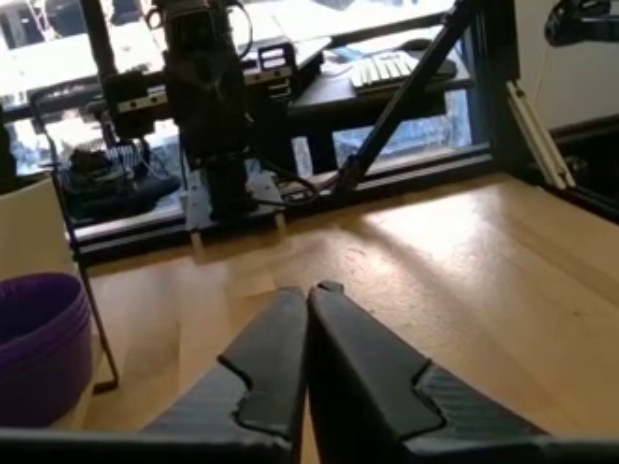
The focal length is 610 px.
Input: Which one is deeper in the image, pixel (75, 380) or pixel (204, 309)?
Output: pixel (204, 309)
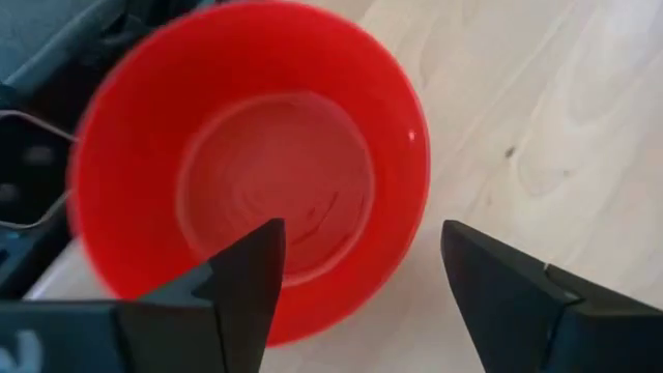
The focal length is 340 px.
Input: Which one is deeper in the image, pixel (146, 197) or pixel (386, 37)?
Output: pixel (386, 37)
